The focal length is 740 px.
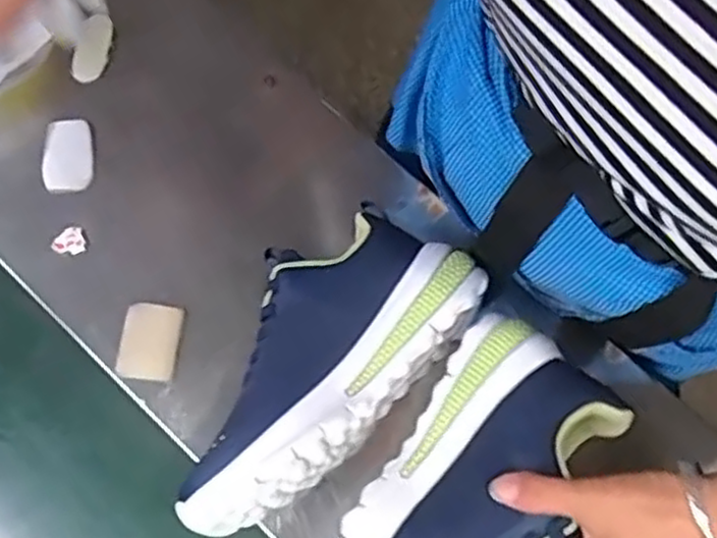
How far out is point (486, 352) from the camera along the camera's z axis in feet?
1.54

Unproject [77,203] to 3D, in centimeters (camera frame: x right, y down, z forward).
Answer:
(-21.5, -5.0, 55.8)

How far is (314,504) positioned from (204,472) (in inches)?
4.68

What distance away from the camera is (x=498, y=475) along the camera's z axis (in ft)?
1.42

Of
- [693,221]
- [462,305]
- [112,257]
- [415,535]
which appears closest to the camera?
[693,221]

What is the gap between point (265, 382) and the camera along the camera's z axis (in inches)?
18.16

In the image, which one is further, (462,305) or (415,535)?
(462,305)

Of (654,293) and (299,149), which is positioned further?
(299,149)

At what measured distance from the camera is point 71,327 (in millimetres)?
533

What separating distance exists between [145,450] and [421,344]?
229 mm

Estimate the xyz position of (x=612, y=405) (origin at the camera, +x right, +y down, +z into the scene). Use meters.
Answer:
(0.150, 0.080, 0.452)

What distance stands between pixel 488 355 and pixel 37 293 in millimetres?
324

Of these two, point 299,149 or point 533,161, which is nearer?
point 533,161

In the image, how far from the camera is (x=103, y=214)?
563 mm

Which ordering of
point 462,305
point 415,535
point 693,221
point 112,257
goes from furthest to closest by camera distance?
point 112,257, point 462,305, point 415,535, point 693,221

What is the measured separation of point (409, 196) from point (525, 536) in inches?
11.43

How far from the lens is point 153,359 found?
1.732 ft

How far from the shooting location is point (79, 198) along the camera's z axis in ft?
1.83

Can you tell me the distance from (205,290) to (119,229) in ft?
0.27

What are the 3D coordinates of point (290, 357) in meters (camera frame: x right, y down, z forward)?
(-0.043, 0.056, 0.471)

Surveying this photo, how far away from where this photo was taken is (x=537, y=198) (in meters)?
0.44

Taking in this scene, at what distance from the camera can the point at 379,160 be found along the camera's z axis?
0.62 metres

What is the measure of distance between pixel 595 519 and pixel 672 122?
0.21m
